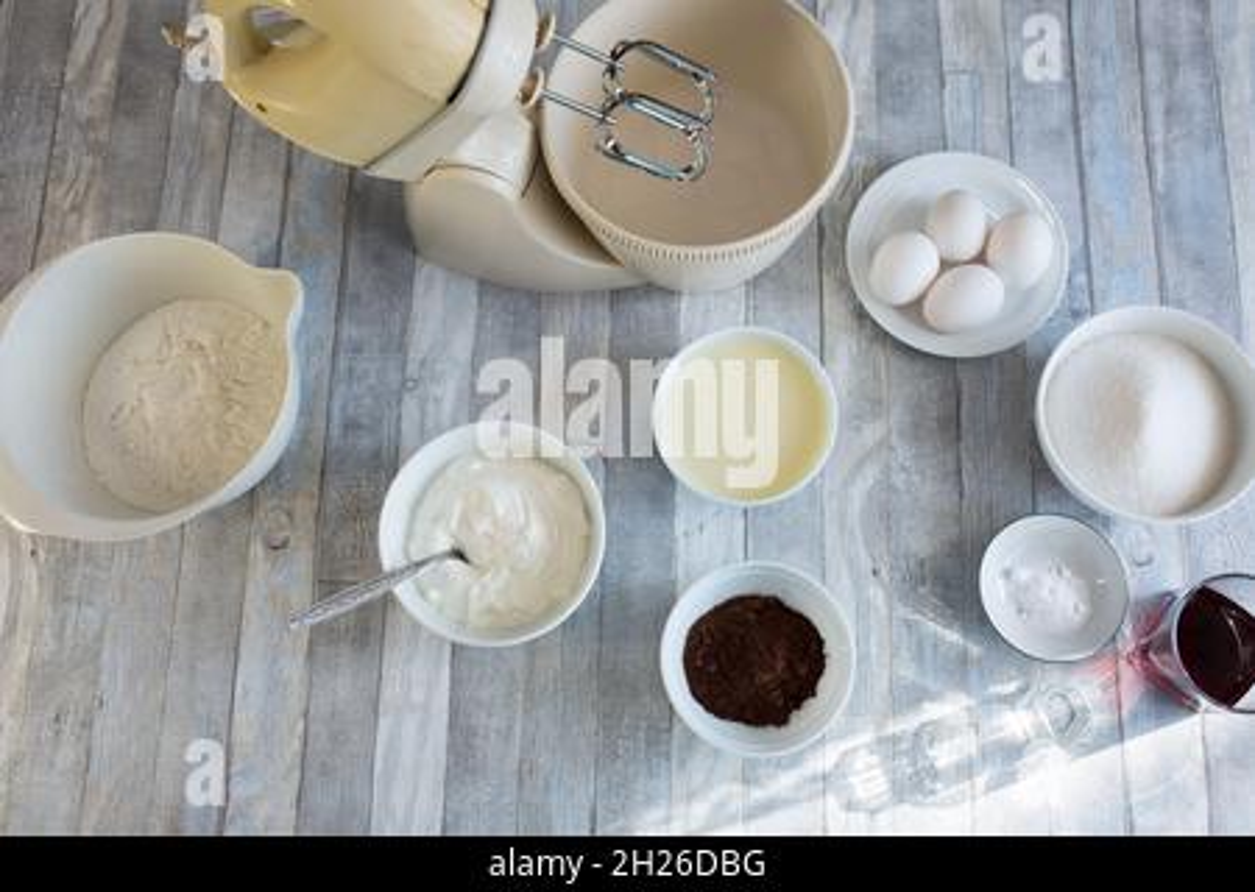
The white ceramic bowl near (433, 469): how wide? A rough figure will do.
14 cm.

Would a ruler show the small bowl of cocoa powder near (757, 659) as wider than 30 cm?
No.

More than 4.8 cm wide: is that true of the bowl of milk near (746, 416)?
Yes.

Edge to edge, how wide is the bowl of sour cream near (495, 533)? A rough figure will do.
14 cm.

